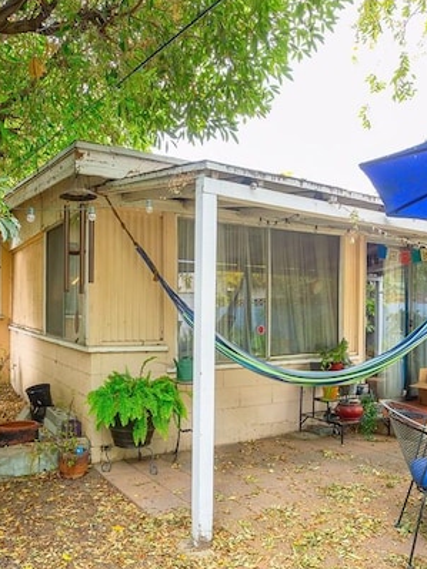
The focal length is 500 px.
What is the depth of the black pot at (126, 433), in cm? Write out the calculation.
Opposite edges: (110, 432), (154, 432)
Real size ≈ 35.6 cm
Size in the image = 154 − 110 = 44 px
Depth = focal length × real size ÷ size in the image = 500 × 35.6 ÷ 44 = 404.5 cm
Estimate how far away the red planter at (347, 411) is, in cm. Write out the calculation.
Opposite edges: (335, 411), (363, 411)
Real size ≈ 28.8 cm
Size in the image = 363 − 335 = 28 px
Depth = focal length × real size ÷ size in the image = 500 × 28.8 ÷ 28 = 514.3 cm
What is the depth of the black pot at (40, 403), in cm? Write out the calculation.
Opposite edges: (39, 383), (39, 422)
Real size ≈ 40.4 cm
Size in the image = 422 − 383 = 39 px
Depth = focal length × real size ÷ size in the image = 500 × 40.4 ÷ 39 = 517.9 cm
